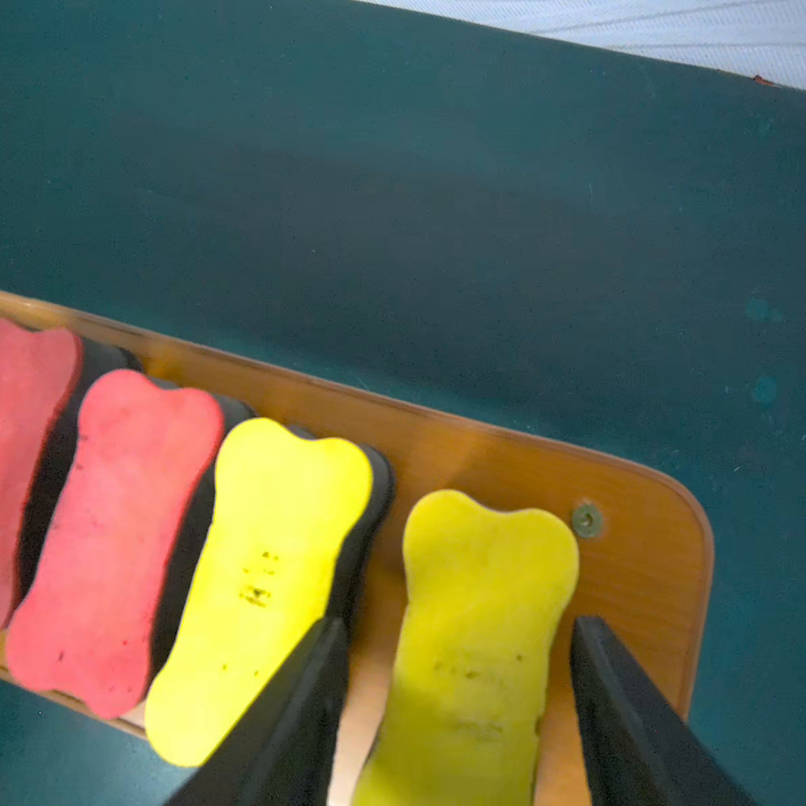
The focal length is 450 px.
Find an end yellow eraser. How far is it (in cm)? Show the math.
Position in the image: (485, 613)
Edges: (398, 647), (548, 676)
Size in the image = √((548 - 398)² + (676 - 647)²) = 153 px
Actual size ≈ 3.0 cm
Distance = focal length × actual size / size in the image = 450 × 3.0 / 153 = 8.8 cm
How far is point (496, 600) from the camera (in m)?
0.093
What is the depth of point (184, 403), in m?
0.111
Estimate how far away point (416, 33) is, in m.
0.323
